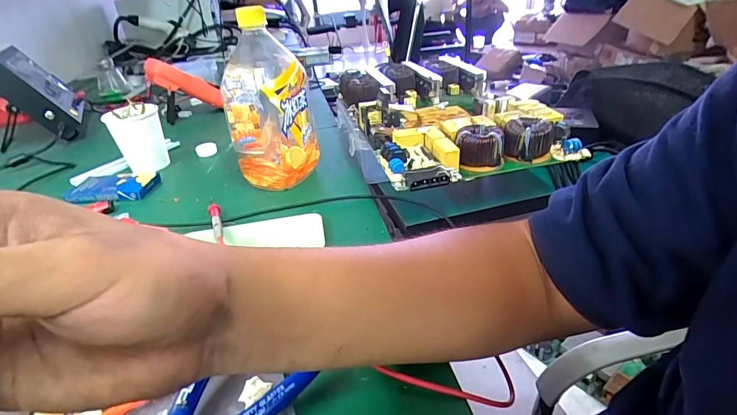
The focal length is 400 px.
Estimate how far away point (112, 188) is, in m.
0.520
